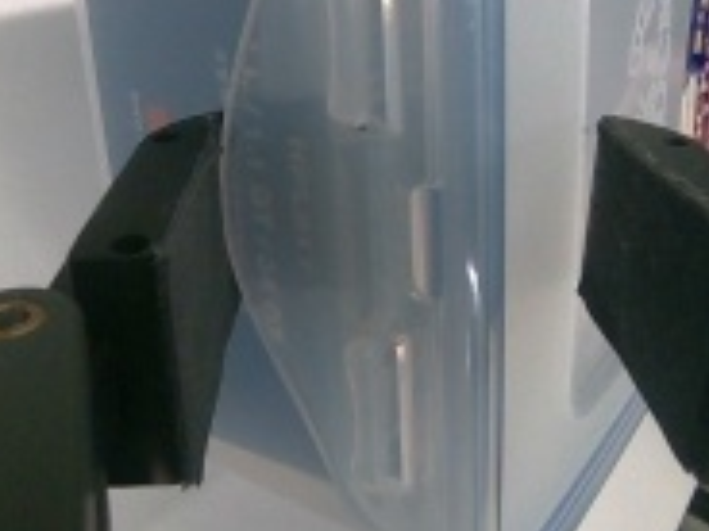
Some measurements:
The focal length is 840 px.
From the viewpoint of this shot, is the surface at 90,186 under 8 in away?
yes

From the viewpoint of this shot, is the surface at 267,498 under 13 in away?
yes

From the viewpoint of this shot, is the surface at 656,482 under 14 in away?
yes

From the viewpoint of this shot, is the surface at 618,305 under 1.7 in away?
no

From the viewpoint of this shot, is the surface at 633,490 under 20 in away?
yes

